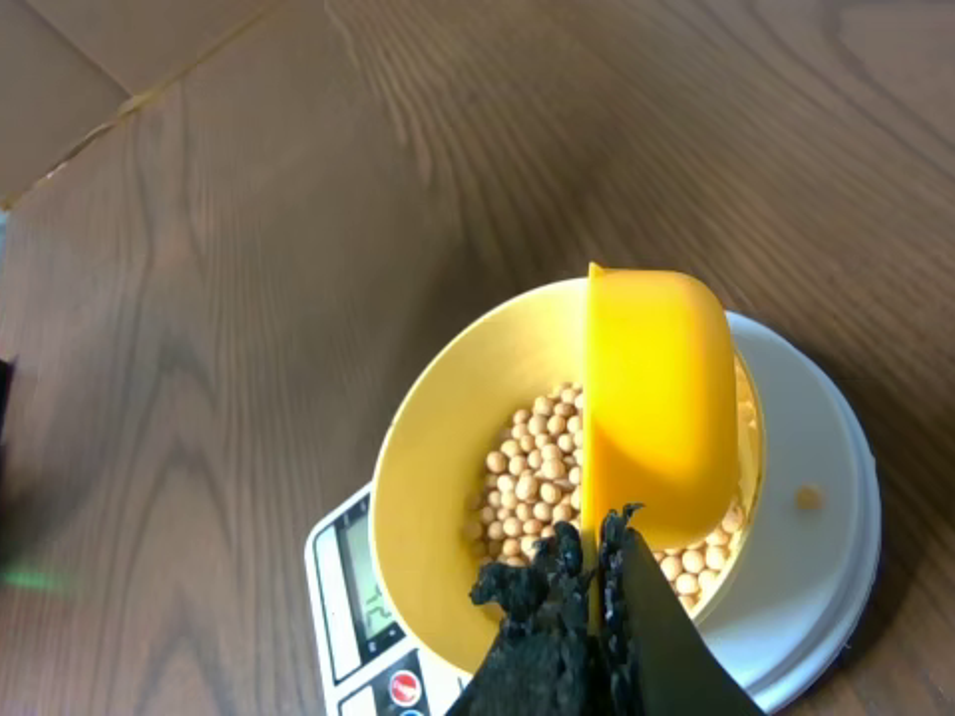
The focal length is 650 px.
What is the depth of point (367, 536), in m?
0.27
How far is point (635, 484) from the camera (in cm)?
12.5
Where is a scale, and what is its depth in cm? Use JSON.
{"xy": [780, 623], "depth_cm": 17.7}
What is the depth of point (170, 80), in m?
0.76
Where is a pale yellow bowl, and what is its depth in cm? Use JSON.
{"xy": [514, 355], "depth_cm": 22.3}
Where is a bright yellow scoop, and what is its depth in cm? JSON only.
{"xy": [661, 436], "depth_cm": 12.6}
